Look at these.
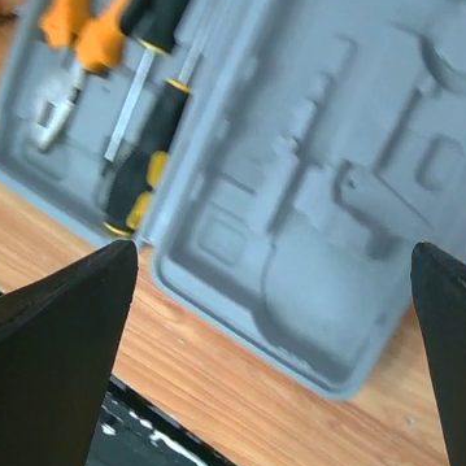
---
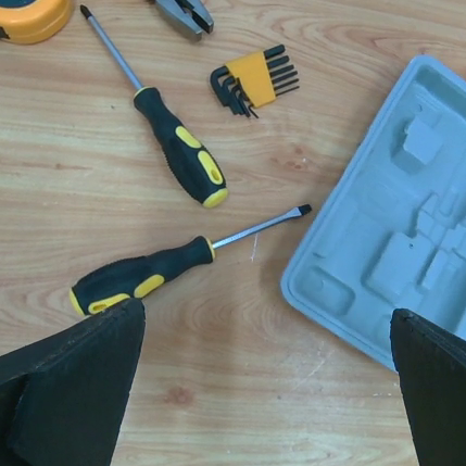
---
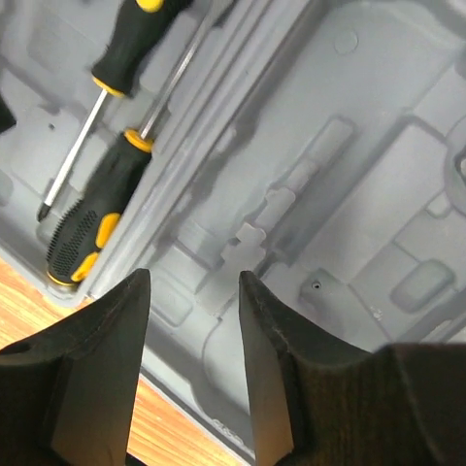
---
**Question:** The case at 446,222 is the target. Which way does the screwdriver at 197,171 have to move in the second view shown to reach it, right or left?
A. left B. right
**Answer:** B

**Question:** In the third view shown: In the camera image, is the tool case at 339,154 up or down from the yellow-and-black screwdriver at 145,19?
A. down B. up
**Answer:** A

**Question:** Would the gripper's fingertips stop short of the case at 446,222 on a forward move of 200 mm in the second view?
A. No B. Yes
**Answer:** A

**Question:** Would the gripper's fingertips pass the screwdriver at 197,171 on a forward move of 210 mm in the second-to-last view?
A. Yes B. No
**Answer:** A

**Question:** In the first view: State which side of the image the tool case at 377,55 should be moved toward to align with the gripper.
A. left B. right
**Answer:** A

